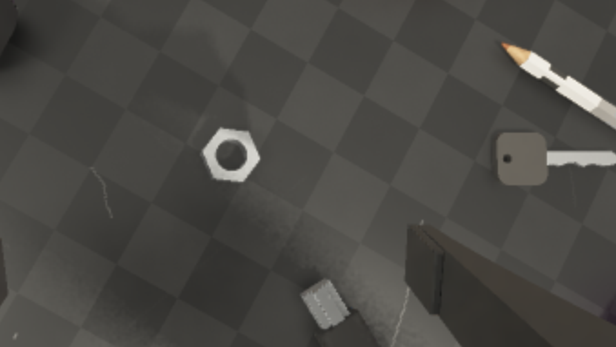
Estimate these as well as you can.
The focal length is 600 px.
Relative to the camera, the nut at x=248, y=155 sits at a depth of 22.8 cm.
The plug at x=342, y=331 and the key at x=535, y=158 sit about 11.0 cm from each other.
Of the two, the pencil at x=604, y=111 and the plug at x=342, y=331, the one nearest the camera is the plug.
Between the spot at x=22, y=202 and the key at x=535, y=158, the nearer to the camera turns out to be the spot at x=22, y=202.
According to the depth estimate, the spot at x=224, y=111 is 23.7 cm from the camera.
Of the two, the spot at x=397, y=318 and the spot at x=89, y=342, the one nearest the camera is the spot at x=89, y=342.
